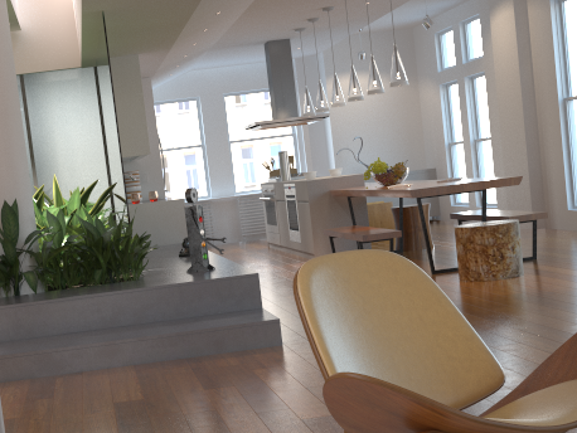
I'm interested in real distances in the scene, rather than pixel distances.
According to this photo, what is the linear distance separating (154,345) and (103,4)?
2.79m

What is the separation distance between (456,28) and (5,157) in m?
8.50

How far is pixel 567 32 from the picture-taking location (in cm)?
1173

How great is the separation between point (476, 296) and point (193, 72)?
9429 mm

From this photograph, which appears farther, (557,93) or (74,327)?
(557,93)

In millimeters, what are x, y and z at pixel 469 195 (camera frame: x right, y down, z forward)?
(2288, -252, 14696)

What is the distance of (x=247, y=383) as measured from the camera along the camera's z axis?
5.27m

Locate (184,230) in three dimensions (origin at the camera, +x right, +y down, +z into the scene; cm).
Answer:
(-104, 14, 1111)

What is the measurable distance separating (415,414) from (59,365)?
3.95 meters

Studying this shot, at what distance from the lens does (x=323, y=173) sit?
649 inches

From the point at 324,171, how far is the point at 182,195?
2096 millimetres

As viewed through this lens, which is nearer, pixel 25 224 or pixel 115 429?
pixel 115 429

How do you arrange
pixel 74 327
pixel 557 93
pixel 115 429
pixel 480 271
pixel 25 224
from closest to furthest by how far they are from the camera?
pixel 115 429
pixel 74 327
pixel 25 224
pixel 480 271
pixel 557 93

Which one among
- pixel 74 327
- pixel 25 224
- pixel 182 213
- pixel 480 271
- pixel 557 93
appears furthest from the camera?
pixel 557 93

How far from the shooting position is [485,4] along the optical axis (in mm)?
13457

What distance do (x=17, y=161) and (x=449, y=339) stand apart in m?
4.75

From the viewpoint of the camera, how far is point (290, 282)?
9.73 m

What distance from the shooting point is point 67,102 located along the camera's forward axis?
11.5 meters

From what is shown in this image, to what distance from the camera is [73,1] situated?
1083 cm

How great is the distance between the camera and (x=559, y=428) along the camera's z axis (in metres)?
2.50

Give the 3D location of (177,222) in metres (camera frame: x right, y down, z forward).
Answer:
(-1.11, 0.05, 11.10)

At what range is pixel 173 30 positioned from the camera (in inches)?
380
